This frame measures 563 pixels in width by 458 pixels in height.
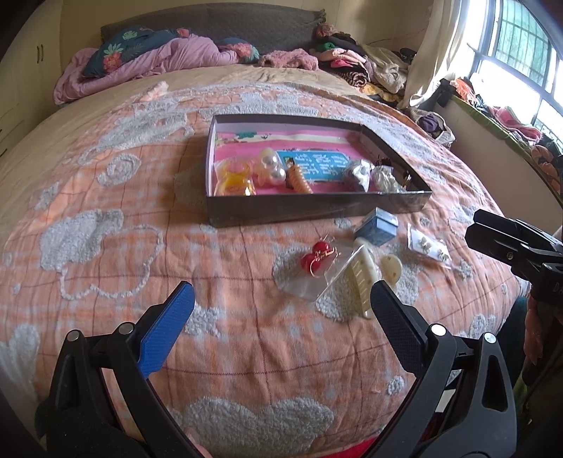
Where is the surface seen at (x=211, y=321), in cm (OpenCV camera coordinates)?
(-5.5, 7.6, 15.4)

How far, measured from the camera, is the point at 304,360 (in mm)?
144

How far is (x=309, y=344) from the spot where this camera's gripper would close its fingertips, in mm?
68

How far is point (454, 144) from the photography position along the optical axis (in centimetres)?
127.8

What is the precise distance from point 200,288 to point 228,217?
7.4 cm

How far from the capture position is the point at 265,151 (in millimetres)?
248

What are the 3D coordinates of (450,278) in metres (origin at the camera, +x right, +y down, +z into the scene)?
(0.219, 0.069, 0.210)

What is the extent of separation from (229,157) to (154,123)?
250 millimetres

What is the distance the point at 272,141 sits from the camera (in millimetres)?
352

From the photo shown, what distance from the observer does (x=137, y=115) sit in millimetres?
416

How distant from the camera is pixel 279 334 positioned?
15.6cm

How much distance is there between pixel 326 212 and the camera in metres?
0.233

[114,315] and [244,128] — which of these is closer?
[114,315]

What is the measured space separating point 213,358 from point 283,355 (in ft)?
0.175

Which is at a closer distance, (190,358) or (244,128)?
(190,358)

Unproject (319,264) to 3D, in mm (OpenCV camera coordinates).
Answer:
(34, 34, 187)

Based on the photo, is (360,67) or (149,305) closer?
(149,305)

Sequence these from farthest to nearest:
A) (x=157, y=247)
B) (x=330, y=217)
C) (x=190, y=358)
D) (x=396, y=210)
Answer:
(x=396, y=210) → (x=330, y=217) → (x=157, y=247) → (x=190, y=358)

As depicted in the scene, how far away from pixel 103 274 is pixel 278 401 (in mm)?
191

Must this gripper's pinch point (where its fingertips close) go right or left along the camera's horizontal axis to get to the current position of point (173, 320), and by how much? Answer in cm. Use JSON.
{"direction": "left", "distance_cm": 4.8}

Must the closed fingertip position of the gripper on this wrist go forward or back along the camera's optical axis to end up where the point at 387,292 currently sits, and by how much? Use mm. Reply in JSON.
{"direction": "back", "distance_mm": 38}

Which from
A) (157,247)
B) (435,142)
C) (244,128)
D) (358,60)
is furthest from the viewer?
(358,60)

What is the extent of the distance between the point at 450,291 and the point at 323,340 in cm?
17.8

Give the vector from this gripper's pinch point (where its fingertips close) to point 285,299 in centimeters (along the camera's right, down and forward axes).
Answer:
(0.4, 2.9, 4.6)

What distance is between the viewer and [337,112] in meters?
0.551

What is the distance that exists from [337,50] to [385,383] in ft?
6.157

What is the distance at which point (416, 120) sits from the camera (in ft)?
4.079
